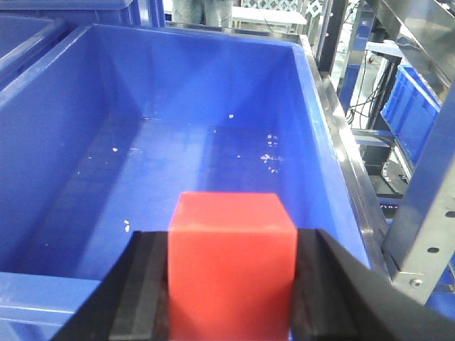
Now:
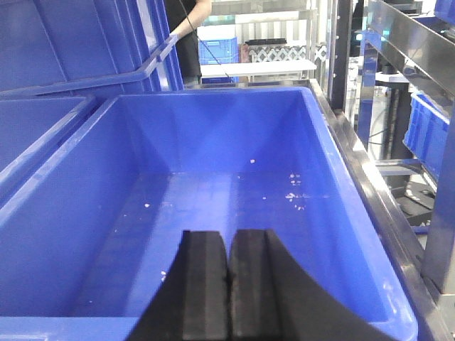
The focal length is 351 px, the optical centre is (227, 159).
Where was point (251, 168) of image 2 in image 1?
[229, 123]
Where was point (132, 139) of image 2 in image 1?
[104, 76]
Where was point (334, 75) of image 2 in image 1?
[326, 34]
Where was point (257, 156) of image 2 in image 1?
[237, 111]
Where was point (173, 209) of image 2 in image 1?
[143, 157]
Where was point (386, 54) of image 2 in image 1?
[382, 19]
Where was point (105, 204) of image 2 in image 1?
[68, 143]
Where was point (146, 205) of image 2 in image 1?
[114, 149]
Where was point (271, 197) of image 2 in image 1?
[245, 156]
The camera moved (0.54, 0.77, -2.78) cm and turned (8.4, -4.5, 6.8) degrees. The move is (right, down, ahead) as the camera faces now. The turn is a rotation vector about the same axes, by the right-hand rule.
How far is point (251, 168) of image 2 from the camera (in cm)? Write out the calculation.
In image 1: (229, 123)
Lens distortion: small
With the camera's turn undone = (229, 123) rotated by (-8.4, 4.5, -6.8) degrees = (255, 173)
Disparity in y = 173 − 168 = 5 px, too small to triangulate
Depth ≈ 68.8 cm
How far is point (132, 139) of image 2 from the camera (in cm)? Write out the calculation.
In image 1: (104, 76)
Lens distortion: small
With the camera's turn undone = (104, 76) rotated by (-8.4, 4.5, -6.8) degrees = (131, 143)
Disparity in y = 143 − 139 = 4 px, too small to triangulate
Depth ≈ 67.5 cm
